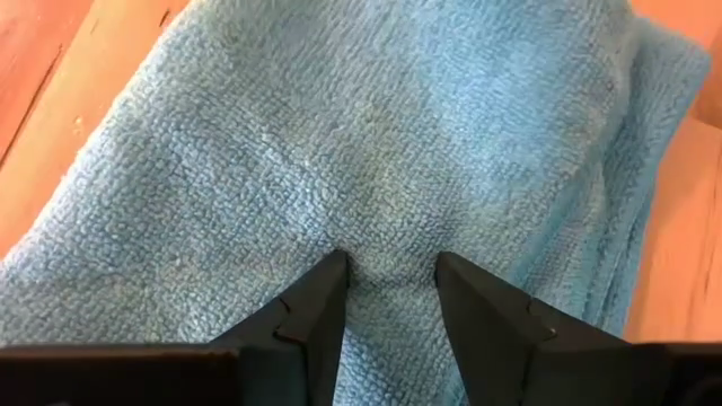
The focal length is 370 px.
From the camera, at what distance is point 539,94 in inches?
4.61

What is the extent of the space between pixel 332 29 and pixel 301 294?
0.09 metres

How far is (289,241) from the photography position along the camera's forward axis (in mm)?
108

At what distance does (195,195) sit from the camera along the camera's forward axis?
10.6 cm

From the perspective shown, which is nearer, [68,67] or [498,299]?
[498,299]

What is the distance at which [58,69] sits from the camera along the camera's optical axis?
0.367 feet

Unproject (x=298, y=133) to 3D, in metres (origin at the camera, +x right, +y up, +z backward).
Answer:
(-0.020, 0.022, -0.112)

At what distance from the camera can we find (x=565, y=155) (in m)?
0.11

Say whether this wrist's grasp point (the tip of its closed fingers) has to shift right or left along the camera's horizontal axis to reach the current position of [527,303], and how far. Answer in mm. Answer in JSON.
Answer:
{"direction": "right", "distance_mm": 22}

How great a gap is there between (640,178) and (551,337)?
0.09 metres

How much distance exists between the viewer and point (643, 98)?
12.4 centimetres

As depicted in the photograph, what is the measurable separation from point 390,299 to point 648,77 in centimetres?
11.7

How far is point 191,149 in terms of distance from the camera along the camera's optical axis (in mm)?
106

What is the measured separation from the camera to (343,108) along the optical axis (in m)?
0.12

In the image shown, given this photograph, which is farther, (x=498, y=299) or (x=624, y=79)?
(x=624, y=79)

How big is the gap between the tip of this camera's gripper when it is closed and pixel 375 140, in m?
0.04

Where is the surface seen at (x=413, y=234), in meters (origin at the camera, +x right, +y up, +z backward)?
(0.015, -0.008, -0.110)

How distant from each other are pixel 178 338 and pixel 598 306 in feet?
0.41

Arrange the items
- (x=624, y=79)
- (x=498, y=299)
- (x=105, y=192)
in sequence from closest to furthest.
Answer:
(x=498, y=299), (x=105, y=192), (x=624, y=79)

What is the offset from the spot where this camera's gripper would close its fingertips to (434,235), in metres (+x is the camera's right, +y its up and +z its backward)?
(0.011, 0.010, -0.001)

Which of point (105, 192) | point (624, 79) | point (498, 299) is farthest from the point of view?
point (624, 79)

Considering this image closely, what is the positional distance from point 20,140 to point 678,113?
209 mm

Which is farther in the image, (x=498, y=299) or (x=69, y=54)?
(x=69, y=54)

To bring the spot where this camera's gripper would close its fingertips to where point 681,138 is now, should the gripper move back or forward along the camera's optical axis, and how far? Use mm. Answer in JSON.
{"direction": "forward", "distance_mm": 21}

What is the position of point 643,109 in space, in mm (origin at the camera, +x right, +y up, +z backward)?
(96, 33, -124)

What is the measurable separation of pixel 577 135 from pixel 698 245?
2.41 inches

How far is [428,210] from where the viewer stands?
4.39 inches
